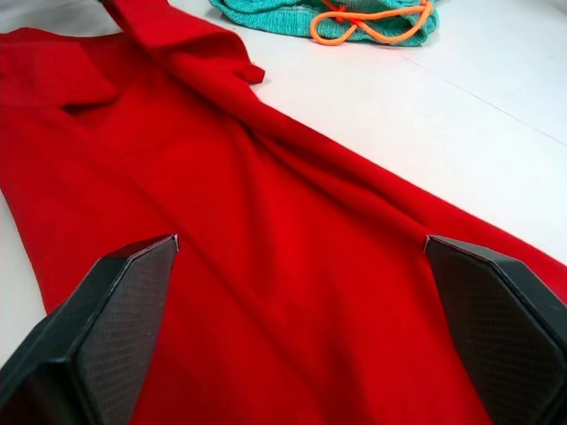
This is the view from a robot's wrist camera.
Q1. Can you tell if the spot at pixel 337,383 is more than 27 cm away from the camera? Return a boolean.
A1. False

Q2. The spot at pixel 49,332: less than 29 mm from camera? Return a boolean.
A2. False

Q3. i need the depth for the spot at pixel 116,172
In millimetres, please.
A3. 202 mm

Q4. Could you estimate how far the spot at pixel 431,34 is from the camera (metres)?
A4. 0.377 m

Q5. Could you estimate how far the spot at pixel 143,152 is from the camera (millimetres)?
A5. 219 mm

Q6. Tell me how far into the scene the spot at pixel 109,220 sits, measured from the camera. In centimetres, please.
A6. 18.3 cm

